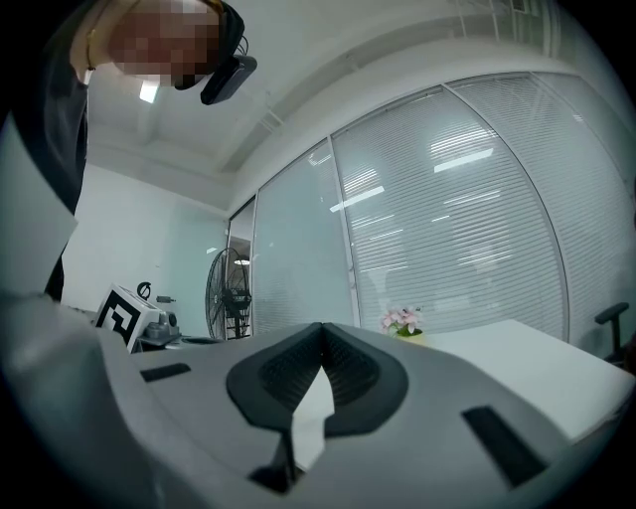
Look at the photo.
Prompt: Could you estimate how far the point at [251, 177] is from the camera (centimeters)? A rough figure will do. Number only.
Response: 192

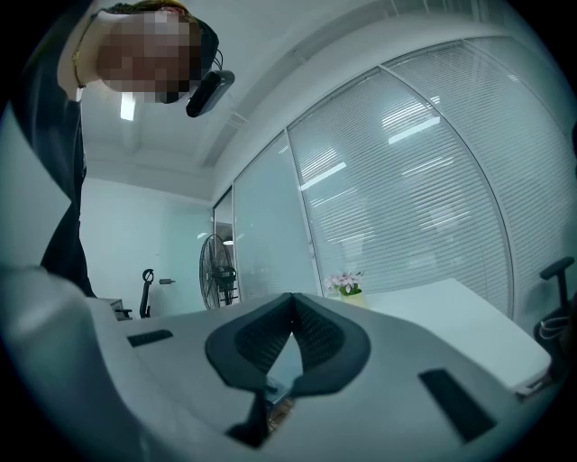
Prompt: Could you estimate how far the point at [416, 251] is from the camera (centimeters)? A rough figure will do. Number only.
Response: 51

